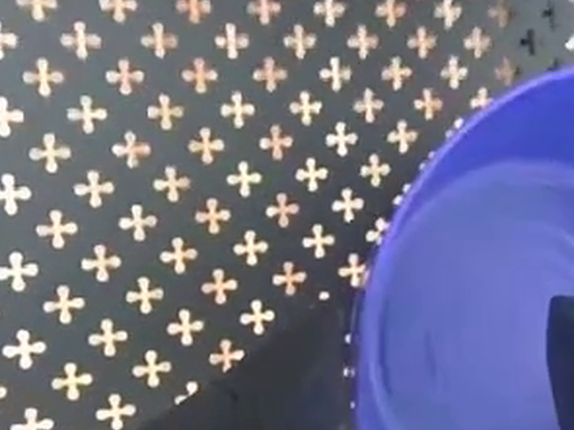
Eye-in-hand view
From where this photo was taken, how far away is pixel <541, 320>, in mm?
157 mm
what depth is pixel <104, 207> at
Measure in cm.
13.8 cm
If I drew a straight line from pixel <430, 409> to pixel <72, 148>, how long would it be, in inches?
3.9 in
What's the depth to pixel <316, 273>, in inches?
5.8 in
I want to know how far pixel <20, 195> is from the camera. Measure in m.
0.135 m
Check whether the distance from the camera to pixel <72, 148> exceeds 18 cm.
no
